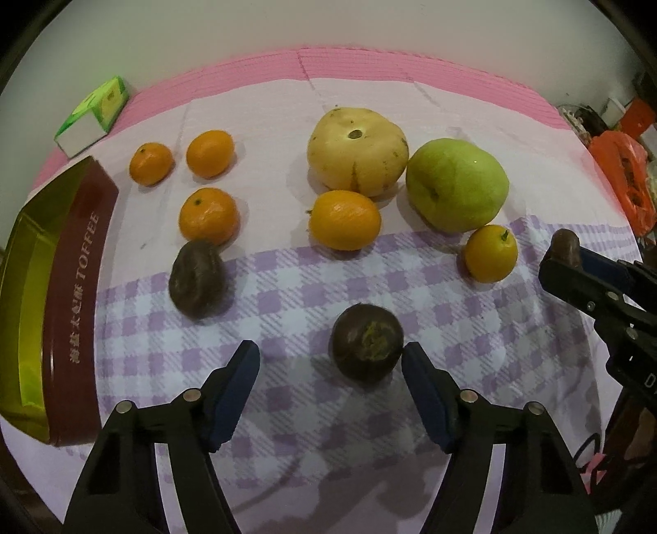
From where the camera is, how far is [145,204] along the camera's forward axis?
0.539 ft

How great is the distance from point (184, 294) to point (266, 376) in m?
0.060

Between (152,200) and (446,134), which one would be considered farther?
(446,134)

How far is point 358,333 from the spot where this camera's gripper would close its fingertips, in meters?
0.024

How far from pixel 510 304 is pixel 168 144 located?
33.5 cm

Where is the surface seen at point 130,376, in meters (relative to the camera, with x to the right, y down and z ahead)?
(-0.127, 0.063, 0.115)

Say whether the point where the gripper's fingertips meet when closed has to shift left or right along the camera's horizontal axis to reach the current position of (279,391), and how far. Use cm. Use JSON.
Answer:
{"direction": "left", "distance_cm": 2.6}

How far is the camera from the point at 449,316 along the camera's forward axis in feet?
0.465

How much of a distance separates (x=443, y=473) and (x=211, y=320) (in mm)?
166

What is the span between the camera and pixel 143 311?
0.132 m

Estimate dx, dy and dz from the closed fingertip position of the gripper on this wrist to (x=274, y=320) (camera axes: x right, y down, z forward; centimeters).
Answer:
(-2.9, -1.2, 0.4)

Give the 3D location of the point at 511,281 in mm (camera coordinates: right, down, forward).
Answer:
(136, 3, 154)

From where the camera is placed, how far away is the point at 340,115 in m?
0.141

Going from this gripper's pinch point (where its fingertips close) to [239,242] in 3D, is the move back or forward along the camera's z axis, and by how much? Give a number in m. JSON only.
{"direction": "forward", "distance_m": 0.022}

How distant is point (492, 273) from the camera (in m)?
0.129

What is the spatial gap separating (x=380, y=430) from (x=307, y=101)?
29.4 centimetres

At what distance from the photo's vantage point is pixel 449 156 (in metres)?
0.115

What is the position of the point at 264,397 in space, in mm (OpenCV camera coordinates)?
(-34, 63, 119)

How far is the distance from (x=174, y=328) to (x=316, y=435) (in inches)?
4.02

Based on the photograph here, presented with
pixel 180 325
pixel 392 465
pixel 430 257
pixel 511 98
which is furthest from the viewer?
pixel 511 98

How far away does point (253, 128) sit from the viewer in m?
0.199

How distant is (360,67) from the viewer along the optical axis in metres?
0.268

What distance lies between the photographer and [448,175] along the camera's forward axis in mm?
117

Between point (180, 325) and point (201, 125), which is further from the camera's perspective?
point (201, 125)

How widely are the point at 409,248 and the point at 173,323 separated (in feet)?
0.512

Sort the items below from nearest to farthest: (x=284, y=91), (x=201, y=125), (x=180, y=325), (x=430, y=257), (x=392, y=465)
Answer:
(x=392, y=465), (x=180, y=325), (x=430, y=257), (x=201, y=125), (x=284, y=91)
